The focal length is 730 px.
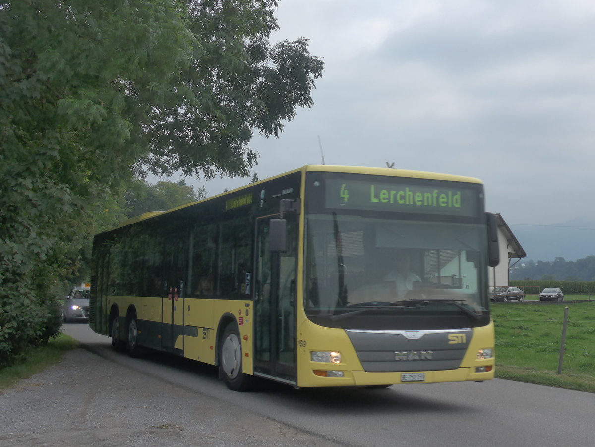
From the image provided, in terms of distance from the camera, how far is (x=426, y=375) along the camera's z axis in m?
8.70

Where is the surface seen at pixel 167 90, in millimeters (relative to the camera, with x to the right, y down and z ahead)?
(-2423, -2478, 13617)

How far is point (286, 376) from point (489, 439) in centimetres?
270

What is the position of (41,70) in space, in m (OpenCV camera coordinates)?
(-4.14, -2.47, 11.82)

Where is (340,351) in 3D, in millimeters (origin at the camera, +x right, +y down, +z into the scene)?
(495, 1478, 8438)

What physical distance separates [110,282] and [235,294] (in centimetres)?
867

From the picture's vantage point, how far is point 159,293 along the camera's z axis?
14.3 meters

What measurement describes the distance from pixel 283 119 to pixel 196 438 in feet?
47.4

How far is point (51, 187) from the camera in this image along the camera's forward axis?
12250 mm

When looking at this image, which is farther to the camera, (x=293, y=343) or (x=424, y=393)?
(x=424, y=393)

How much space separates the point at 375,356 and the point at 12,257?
6582mm

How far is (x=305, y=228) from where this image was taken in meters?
8.88

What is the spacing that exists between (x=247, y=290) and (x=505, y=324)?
1994 cm

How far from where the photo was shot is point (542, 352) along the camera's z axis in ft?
55.6

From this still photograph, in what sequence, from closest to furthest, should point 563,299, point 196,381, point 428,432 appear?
point 428,432, point 196,381, point 563,299

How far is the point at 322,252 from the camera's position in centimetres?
877

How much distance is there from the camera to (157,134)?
1833 cm

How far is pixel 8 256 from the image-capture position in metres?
11.8

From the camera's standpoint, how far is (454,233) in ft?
30.5

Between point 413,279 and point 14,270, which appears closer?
point 413,279

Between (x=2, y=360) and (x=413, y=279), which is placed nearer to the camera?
(x=413, y=279)

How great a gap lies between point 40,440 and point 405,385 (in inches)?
257

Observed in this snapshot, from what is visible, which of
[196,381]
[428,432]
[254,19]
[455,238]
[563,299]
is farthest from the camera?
[563,299]
